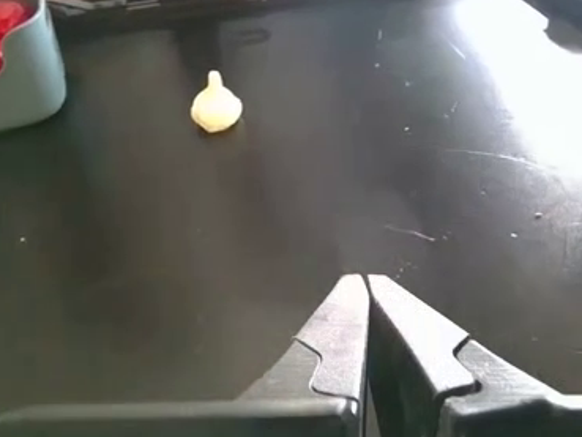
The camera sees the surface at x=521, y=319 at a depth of 25 centimetres.
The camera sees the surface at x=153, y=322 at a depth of 27 centimetres.
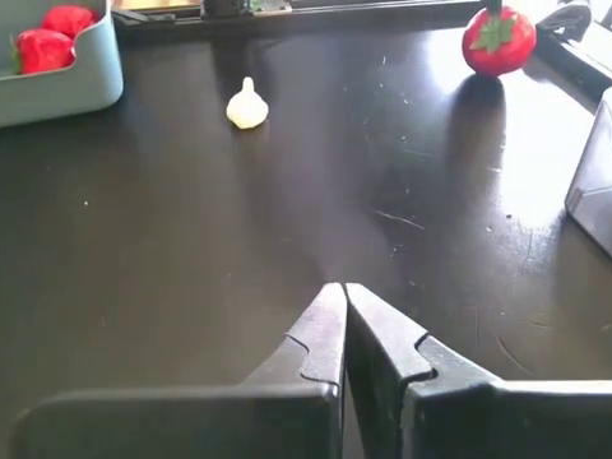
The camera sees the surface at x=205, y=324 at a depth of 24 centimetres.
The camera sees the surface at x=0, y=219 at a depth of 30 centimetres.
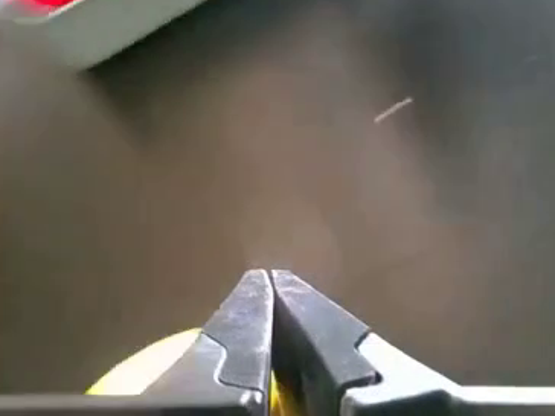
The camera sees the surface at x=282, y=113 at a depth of 23 centimetres.
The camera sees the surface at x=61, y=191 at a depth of 26 centimetres.
